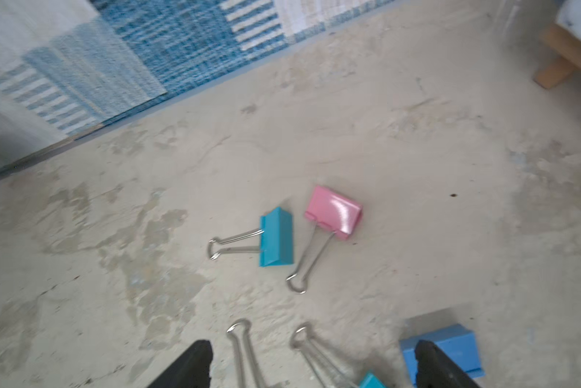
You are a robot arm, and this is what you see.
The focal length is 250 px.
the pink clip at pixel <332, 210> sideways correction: Right: 0.7 inches
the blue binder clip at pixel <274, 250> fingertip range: 5.7 inches
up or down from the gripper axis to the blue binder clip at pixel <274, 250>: Down
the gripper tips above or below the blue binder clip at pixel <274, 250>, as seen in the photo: Below
